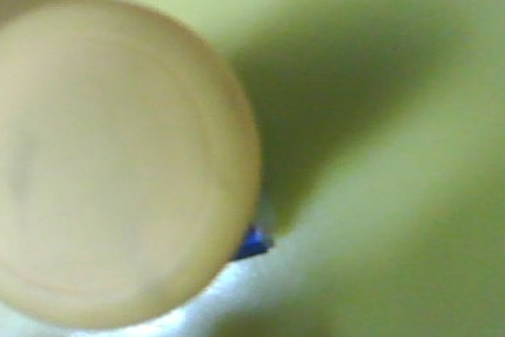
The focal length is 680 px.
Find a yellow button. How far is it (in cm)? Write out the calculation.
Position in the image: (97, 148)
Endpoints: (23, 16), (169, 308)
Apparent size = sqrt((169 - 23)^2 + (308 - 16)^2) = 326 px
True size: about 3.8 cm
Depth = focal length * true size / apparent size = 680 * 3.8 / 326 = 7.9 cm
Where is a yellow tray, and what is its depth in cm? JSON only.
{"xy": [490, 100], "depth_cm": 14.7}
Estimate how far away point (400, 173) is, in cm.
14.9
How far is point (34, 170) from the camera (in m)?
0.079
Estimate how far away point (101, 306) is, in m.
0.080
